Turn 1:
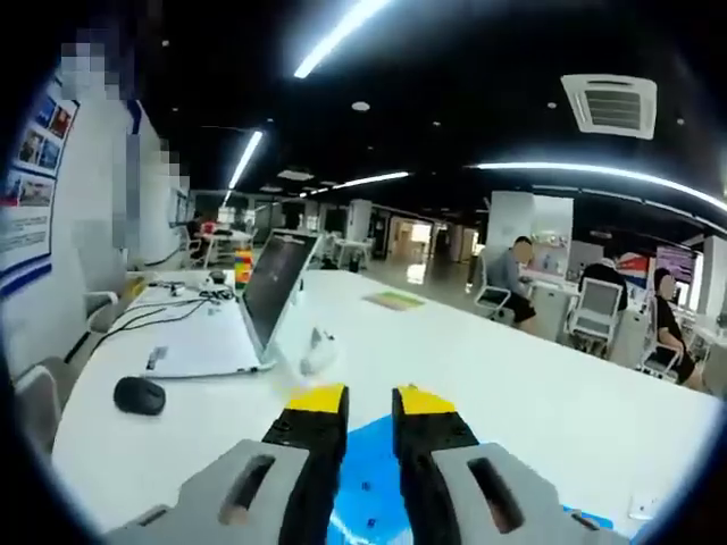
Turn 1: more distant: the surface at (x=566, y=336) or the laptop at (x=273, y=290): the surface at (x=566, y=336)
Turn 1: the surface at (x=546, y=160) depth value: 2.44 meters
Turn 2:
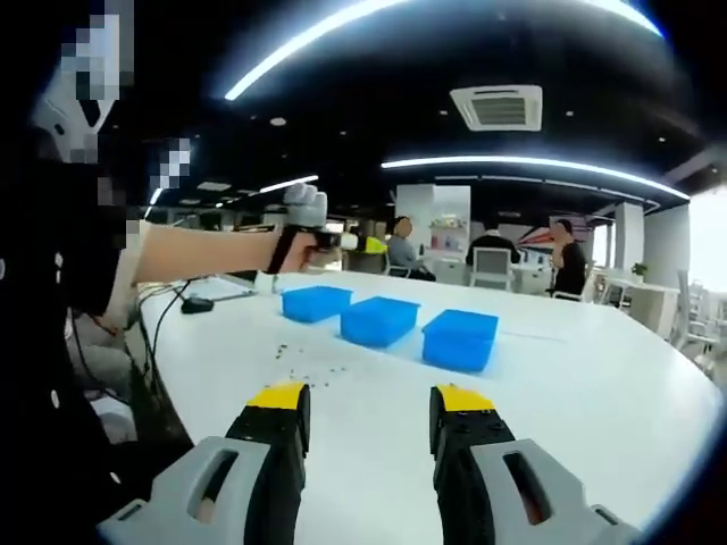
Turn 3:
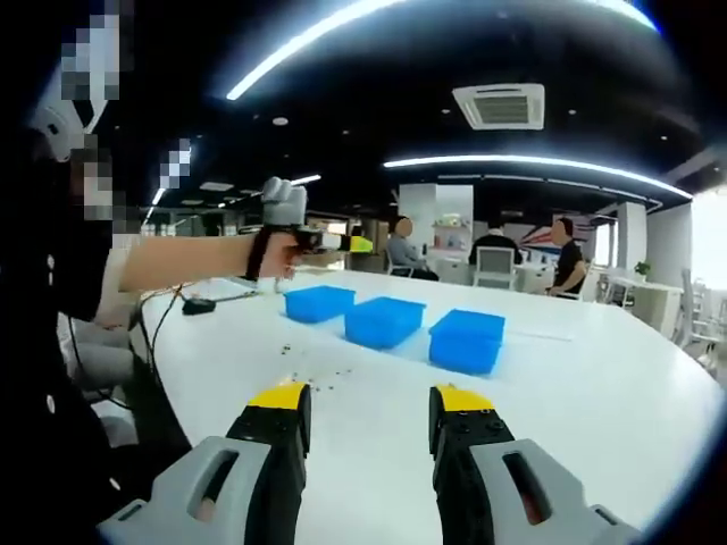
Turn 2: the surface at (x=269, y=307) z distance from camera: 0.63 meters
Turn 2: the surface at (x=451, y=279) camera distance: 3.16 meters
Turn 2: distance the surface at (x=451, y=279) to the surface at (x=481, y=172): 2.54 meters
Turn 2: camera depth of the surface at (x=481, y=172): 4.07 meters
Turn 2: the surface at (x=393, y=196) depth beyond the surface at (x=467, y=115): 2.59 meters
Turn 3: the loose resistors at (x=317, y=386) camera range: 0.29 meters
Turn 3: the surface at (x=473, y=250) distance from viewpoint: 2.60 meters
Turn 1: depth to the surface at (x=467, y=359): 0.51 meters
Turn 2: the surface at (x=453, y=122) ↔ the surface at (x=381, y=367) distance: 3.05 meters
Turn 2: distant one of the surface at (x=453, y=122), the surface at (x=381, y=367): the surface at (x=453, y=122)
